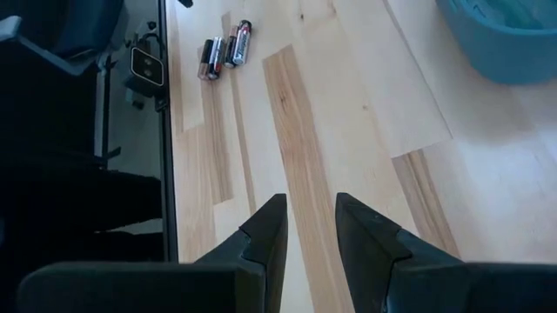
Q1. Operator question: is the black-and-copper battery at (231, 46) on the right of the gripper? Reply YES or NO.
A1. NO

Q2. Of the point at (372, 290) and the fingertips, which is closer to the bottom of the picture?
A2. The point at (372, 290).

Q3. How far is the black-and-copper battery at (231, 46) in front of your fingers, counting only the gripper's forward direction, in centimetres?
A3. Roughly 25.2 centimetres.

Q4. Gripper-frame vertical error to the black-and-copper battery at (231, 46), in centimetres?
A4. Up: 6.3 centimetres.

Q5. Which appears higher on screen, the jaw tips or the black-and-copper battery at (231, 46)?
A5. The black-and-copper battery at (231, 46).

